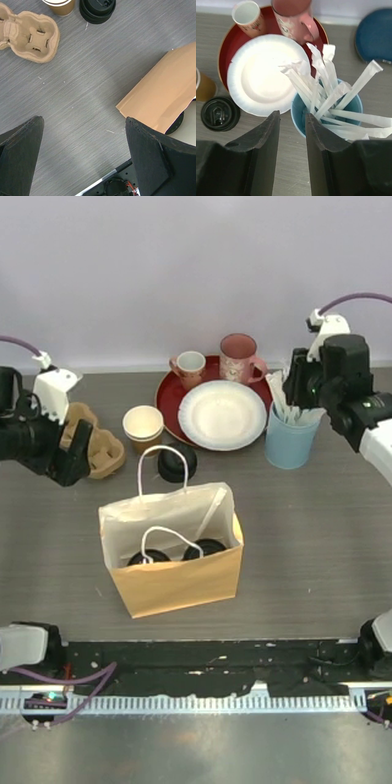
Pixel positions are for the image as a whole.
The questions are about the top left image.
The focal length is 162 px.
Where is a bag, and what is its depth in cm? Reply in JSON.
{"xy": [177, 90], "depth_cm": 23.1}
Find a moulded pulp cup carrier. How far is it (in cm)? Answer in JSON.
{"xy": [9, 30], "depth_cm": 35.9}
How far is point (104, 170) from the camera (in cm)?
46.5
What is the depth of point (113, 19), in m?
0.422
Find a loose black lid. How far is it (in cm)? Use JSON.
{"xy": [97, 8], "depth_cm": 37.2}
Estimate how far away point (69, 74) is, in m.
0.434
